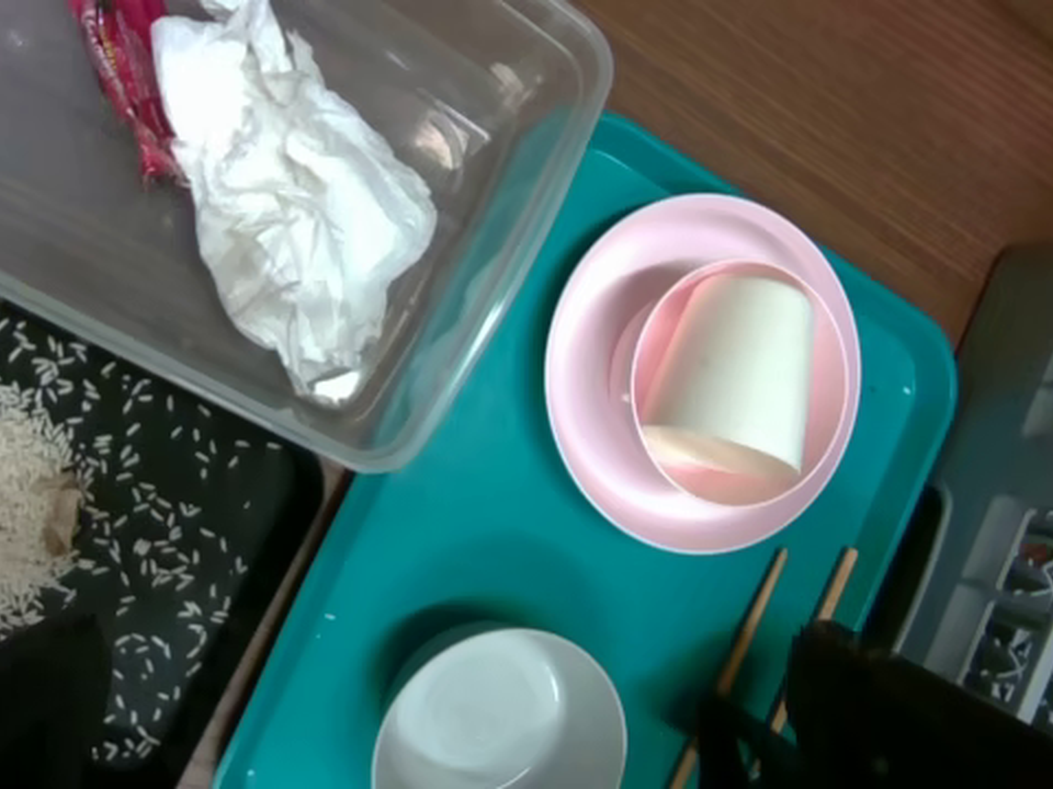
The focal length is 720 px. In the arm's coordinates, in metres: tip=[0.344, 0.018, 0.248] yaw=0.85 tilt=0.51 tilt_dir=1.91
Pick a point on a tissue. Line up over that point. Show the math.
Tissue: at (314, 209)
Spot straight below the gripper: (309, 457)
Offset right in the image: about -0.002 m
Offset up in the image: about 0.108 m
Image right, in the arm's axes = (cos(yaw), sin(yaw)) = (cos(0.85), sin(0.85)) = (0.660, 0.751)
Image up, in the arm's axes = (-sin(yaw), cos(yaw)) = (-0.751, 0.660)
Move = offset right * image right + offset up * image up = -0.002 * (0.660, 0.751) + 0.108 * (-0.751, 0.660) = (-0.082, 0.070) m
Goal = tip + move = (0.344, 0.018) + (-0.082, 0.070) = (0.262, 0.088) m
Distance to move = sqrt((-0.082)^2 + 0.070^2) = 0.108 m
Lined up before moving (within 0.02 m)? 0.108 >= 0.02, so no
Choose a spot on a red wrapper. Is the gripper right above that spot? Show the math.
Red wrapper: at (115, 33)
Spot straight below the gripper: (309, 457)
Offset right in the image: about -0.079 m
Offset up in the image: about 0.170 m
Image right, in the arm's axes = (cos(yaw), sin(yaw)) = (cos(0.85), sin(0.85)) = (0.660, 0.751)
Image up, in the arm's axes = (-sin(yaw), cos(yaw)) = (-0.751, 0.660)
Move = offset right * image right + offset up * image up = -0.079 * (0.660, 0.751) + 0.170 * (-0.751, 0.660) = (-0.180, 0.053) m
Goal = tip + move = (0.344, 0.018) + (-0.180, 0.053) = (0.164, 0.071) m
Distance to move = sqrt((-0.180)^2 + 0.053^2) = 0.188 m
Lined up (within 0.02 m)? 0.188 >= 0.02, so no
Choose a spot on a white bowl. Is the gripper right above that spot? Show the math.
White bowl: at (505, 719)
Spot straight below the gripper: (309, 457)
Offset right in the image: about 0.101 m
Offset up in the image: about -0.138 m
Image right, in the arm's axes = (cos(yaw), sin(yaw)) = (cos(0.85), sin(0.85)) = (0.660, 0.751)
Image up, in the arm's axes = (-sin(yaw), cos(yaw)) = (-0.751, 0.660)
Move = offset right * image right + offset up * image up = 0.101 * (0.660, 0.751) + (-0.138) * (-0.751, 0.660) = (0.170, -0.015) m
Goal = tip + move = (0.344, 0.018) + (0.170, -0.015) = (0.514, 0.003) m
Distance to move = sqrt(0.170^2 + (-0.015)^2) = 0.171 m
Lined up (within 0.02 m)? 0.171 >= 0.02, so no
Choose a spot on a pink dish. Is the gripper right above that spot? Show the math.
Pink dish: at (692, 231)
Spot straight below the gripper: (309, 457)
Offset right in the image: about 0.198 m
Offset up in the image: about 0.119 m
Image right, in the arm's axes = (cos(yaw), sin(yaw)) = (cos(0.85), sin(0.85)) = (0.660, 0.751)
Image up, in the arm's axes = (-sin(yaw), cos(yaw)) = (-0.751, 0.660)
Move = offset right * image right + offset up * image up = 0.198 * (0.660, 0.751) + 0.119 * (-0.751, 0.660) = (0.041, 0.227) m
Goal = tip + move = (0.344, 0.018) + (0.041, 0.227) = (0.385, 0.245) m
Distance to move = sqrt(0.041^2 + 0.227^2) = 0.231 m
Lined up (within 0.02 m)? 0.231 >= 0.02, so no
